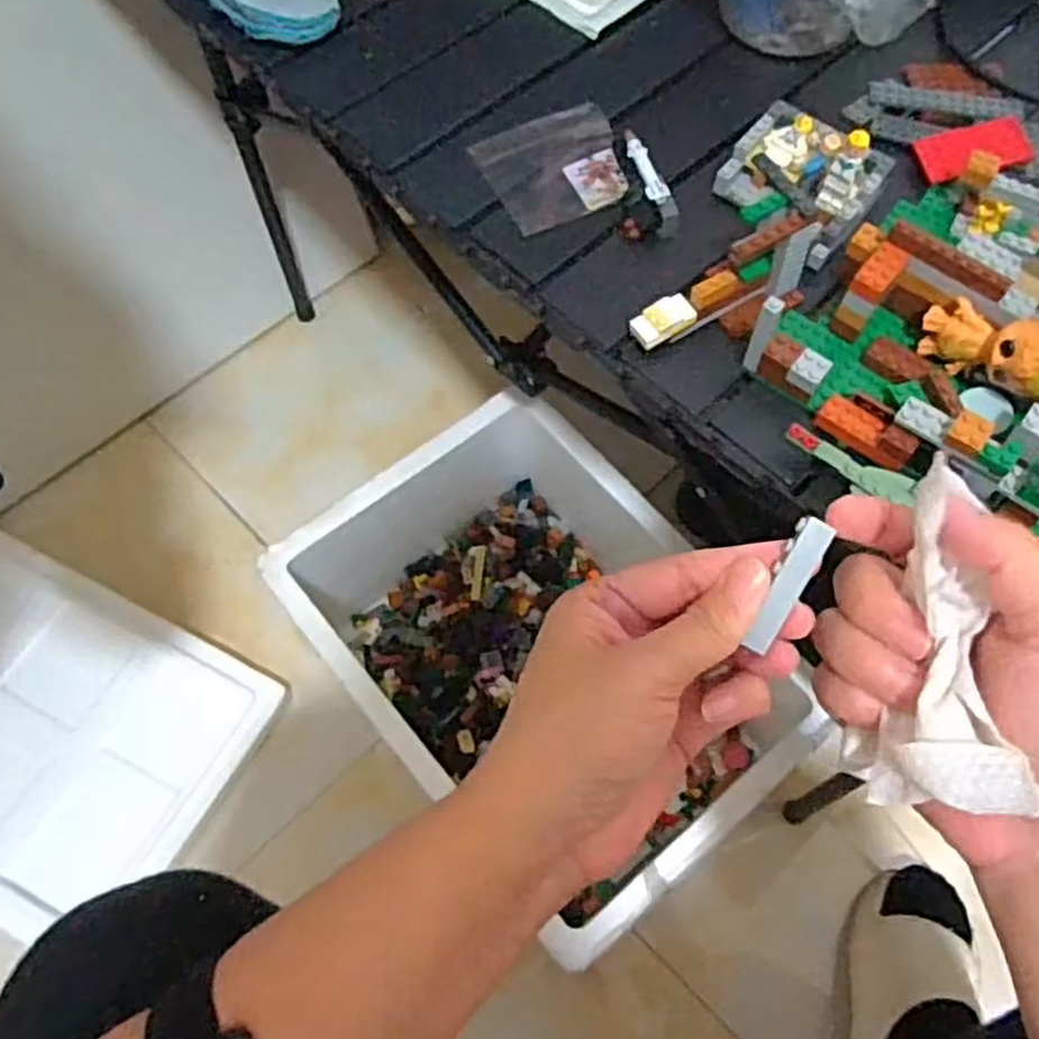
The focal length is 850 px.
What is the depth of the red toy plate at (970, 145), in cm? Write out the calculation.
Edges: (916, 164), (1029, 139)
Physical size ≈ 6.9 cm
Apparent size = √((1029 − 916)² + (164 − 139)²) = 116 px
Depth = focal length × physical size ÷ apparent size = 850 × 6.9 ÷ 116 = 50.6 cm
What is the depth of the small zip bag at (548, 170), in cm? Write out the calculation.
Edges: (481, 175), (612, 128)
Physical size ≈ 8.2 cm
Apparent size = √((612 − 481)² + (175 − 128)²) = 139 px
Depth = focal length × physical size ÷ apparent size = 850 × 8.2 ÷ 139 = 50.1 cm
